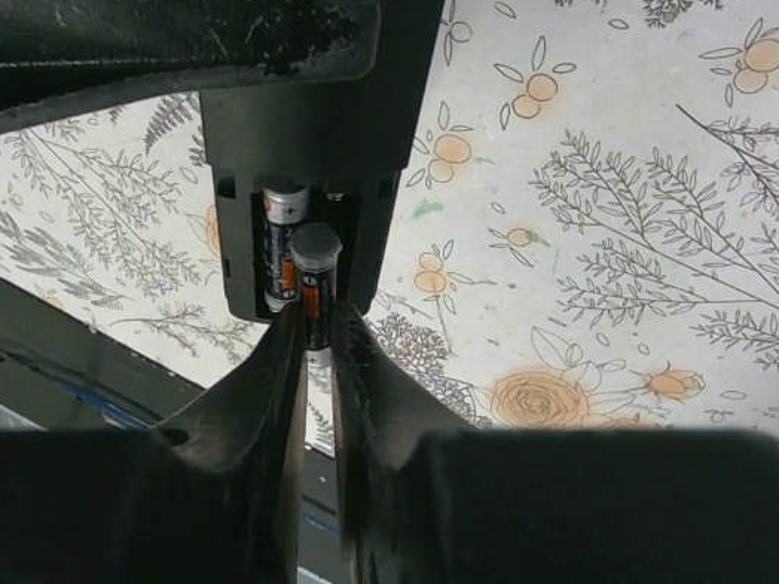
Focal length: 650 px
### Tell me the sideways distance I'd have to cover to line up with the battery located at (314, 242). Use mm. Roughly is fine. Format: JSON Count right as positive.
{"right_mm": -1}

